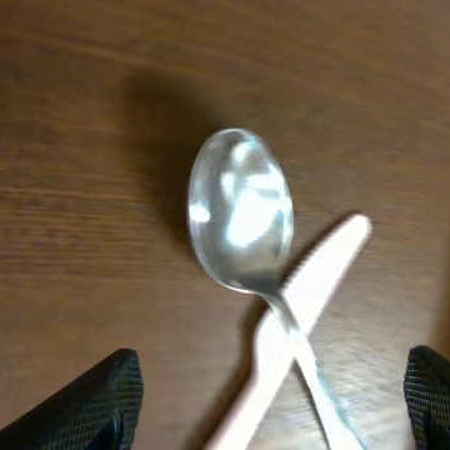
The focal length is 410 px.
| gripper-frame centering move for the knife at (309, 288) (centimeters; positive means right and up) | +1, -3 |
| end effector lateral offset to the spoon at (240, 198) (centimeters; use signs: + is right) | -1 |
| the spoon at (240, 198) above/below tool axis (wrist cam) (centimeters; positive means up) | +2 |
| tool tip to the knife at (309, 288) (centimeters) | 8 |
